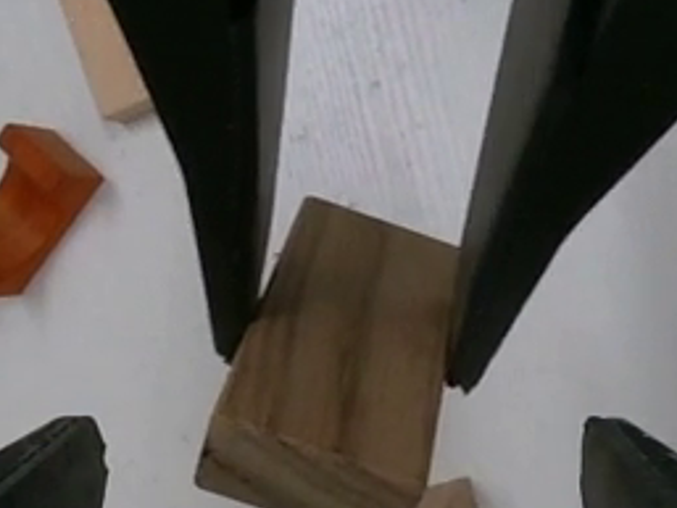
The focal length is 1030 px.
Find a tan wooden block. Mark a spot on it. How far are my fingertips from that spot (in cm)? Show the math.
Where the fingertips would meet: pixel (332, 442), depth ≈ 14.9 cm
Tan wooden block: pixel (322, 432), depth ≈ 13.8 cm
Forward = object depth - fingertip depth = 13.8 - 14.9 = -1.1 cm
Right of the fingertips ≈ -0.1 cm
Down from the fingertips ≈ -0.3 cm
Straight-line distance = sqrt(forward^2 + right^2 + down^2) = sqrt((-1.1)^2 + (-0.1)^2 + (-0.3)^2) = 1.1 cm
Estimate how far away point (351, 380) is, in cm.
14.6
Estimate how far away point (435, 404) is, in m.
0.149
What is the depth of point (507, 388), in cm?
35.9
